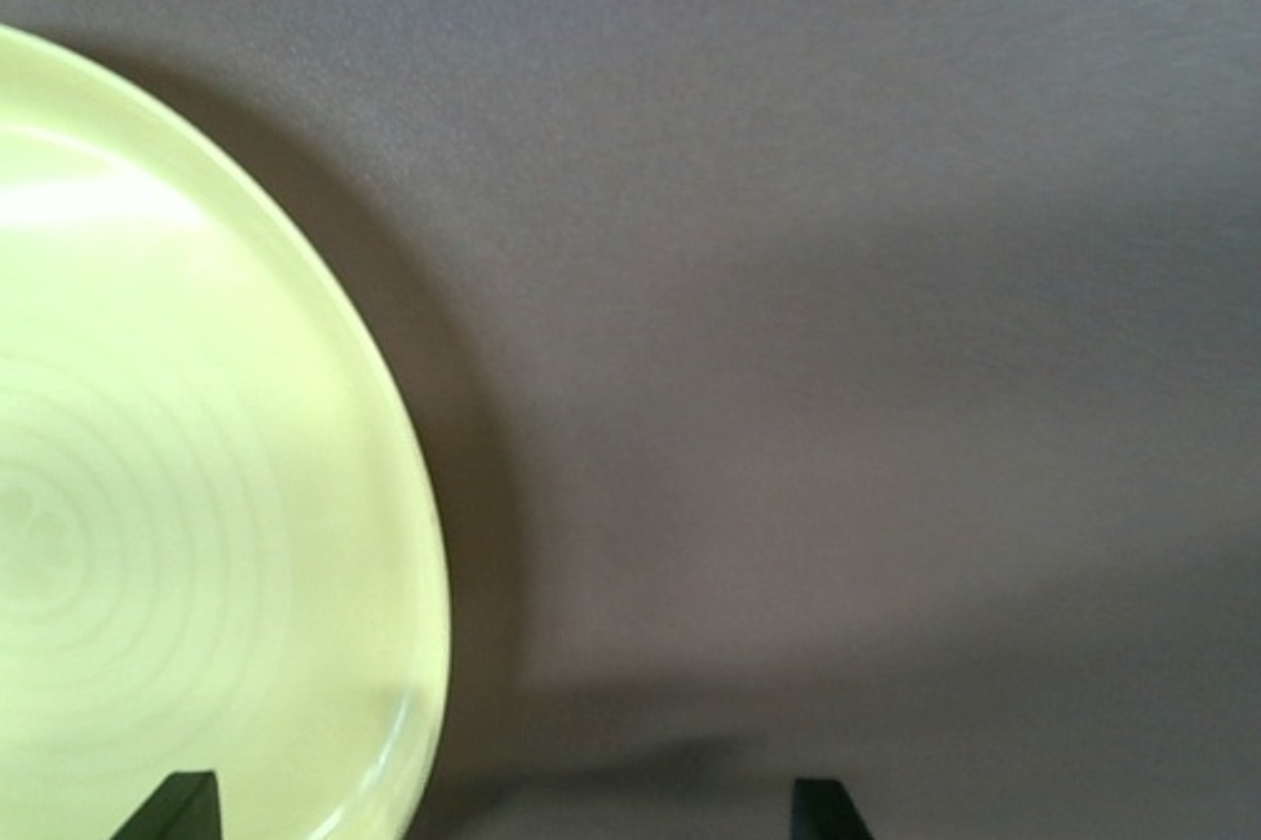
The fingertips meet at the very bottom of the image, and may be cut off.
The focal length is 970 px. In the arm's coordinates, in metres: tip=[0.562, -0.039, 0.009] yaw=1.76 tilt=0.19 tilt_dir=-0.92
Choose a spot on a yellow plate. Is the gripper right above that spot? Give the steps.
Yellow plate: at (109, 535)
Going straight down, the gripper lands at: (532, 765)
Offset right in the picture ~ -0.077 m
Offset up in the picture ~ 0.041 m
Picture right, in the arm's axes = (cos(yaw), sin(yaw)) = (cos(1.76), sin(1.76)) = (-0.188, 0.982)
Picture up, in the arm's axes = (-sin(yaw), cos(yaw)) = (-0.982, -0.188)
Move = offset right * picture right + offset up * picture up = -0.077 * (-0.188, 0.982) + 0.041 * (-0.982, -0.188) = (-0.026, -0.083) m
New position = tip + move = (0.562, -0.039) + (-0.026, -0.083) = (0.536, -0.122) m
Distance to move = sqrt((-0.026)**2 + (-0.083)**2) = 0.087 m
Lined up (within 0.02 m)? 0.087 >= 0.02, so no
